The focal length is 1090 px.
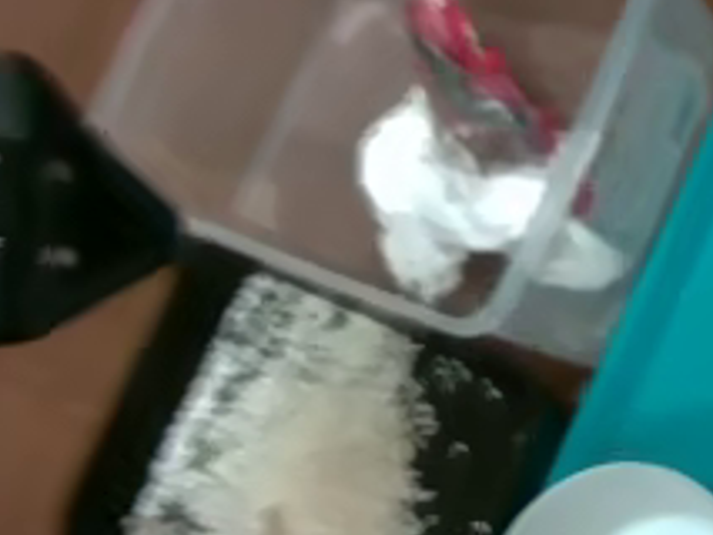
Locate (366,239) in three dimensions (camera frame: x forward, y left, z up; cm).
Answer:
(60.0, -0.8, 1.5)

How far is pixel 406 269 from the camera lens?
538 millimetres

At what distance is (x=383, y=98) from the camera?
0.63 meters

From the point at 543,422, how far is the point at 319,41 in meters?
0.31

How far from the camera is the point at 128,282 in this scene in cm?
30.2

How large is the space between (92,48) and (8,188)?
2.104 ft

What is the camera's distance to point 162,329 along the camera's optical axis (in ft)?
2.10

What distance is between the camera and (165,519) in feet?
2.07

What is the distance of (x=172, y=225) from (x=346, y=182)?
0.31 meters

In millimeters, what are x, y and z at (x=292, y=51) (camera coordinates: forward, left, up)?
(683, 34, 129)

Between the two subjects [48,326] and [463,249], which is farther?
[463,249]

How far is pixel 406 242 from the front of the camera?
0.52 metres

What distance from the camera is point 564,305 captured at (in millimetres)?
426

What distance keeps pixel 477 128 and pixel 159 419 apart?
26.5 centimetres

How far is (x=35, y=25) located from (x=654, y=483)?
669 millimetres

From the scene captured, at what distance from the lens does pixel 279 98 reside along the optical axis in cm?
68.5

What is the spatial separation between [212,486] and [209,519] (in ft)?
0.06

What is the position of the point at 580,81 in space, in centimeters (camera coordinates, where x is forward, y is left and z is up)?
(53.4, -11.1, 9.3)

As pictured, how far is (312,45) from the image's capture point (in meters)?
0.69
